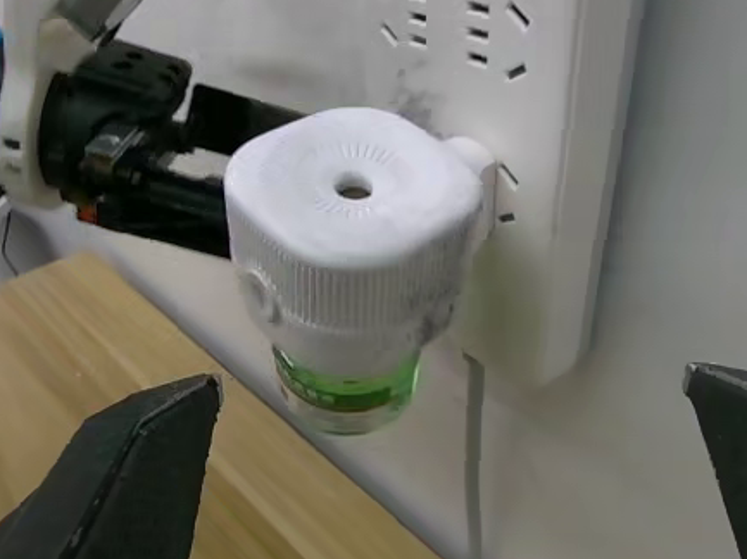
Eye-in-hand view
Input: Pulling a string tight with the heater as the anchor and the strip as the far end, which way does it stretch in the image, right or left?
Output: right
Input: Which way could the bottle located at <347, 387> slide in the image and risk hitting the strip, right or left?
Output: right
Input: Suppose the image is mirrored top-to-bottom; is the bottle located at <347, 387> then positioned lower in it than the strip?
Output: no
